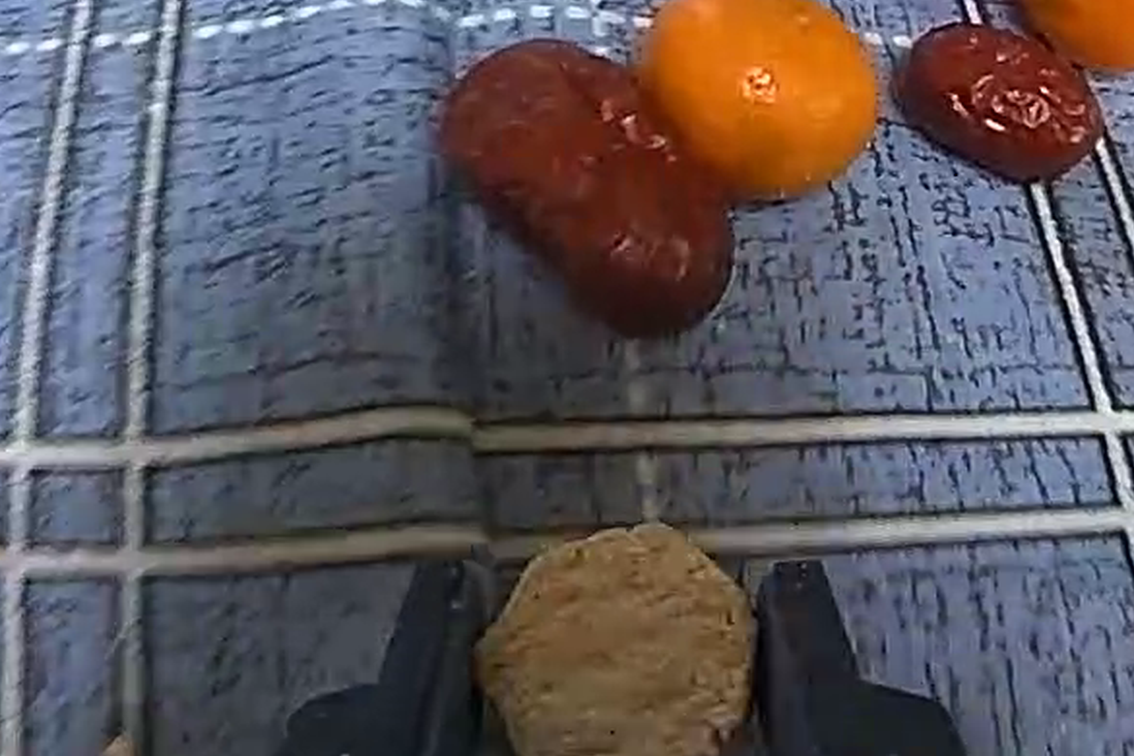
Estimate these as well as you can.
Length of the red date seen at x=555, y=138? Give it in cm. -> I'd put the red date seen at x=555, y=138 at 4 centimeters.
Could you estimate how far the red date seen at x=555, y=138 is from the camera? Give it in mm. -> Approximately 149 millimeters.
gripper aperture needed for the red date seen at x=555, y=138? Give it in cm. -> Roughly 2 centimeters.
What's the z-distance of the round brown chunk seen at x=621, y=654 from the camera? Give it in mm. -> Around 111 millimeters.
